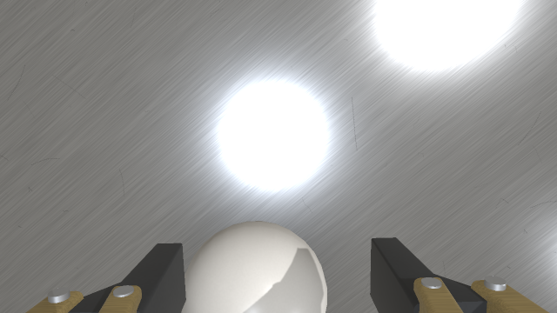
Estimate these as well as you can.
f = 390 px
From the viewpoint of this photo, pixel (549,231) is 21cm away.
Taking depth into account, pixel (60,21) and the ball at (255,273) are 16cm apart.
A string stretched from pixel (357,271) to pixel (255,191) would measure 7cm.
